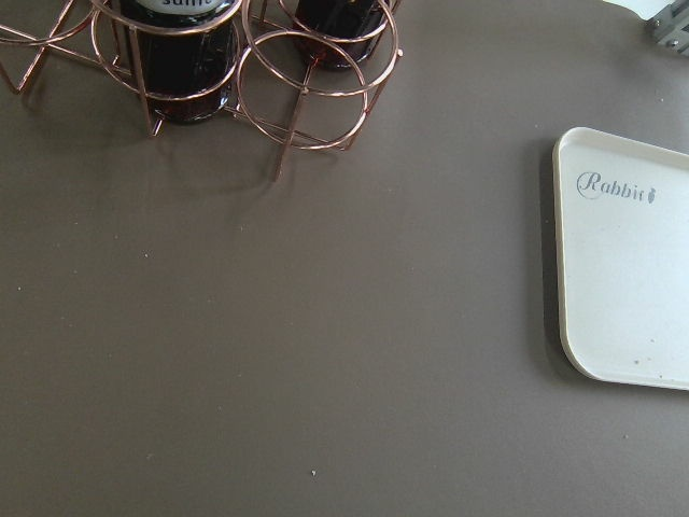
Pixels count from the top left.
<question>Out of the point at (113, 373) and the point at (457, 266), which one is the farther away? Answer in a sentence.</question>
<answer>It's the point at (457, 266).</answer>
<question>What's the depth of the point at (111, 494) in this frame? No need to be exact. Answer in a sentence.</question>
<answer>Its depth is about 29 cm.</answer>
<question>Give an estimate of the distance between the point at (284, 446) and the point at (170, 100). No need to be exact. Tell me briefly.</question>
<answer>Roughly 23 cm in a straight line.</answer>
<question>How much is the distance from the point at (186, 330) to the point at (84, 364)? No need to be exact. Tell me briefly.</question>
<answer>About 6 cm, straight-line.</answer>
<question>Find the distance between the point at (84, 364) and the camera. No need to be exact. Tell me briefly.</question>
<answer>Maybe 30 cm.</answer>
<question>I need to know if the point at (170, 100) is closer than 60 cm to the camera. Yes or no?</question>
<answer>Yes.</answer>
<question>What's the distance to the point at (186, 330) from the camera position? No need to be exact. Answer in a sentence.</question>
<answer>Its depth is about 32 cm.</answer>
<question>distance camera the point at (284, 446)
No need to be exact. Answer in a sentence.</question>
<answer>That's 32 cm.</answer>
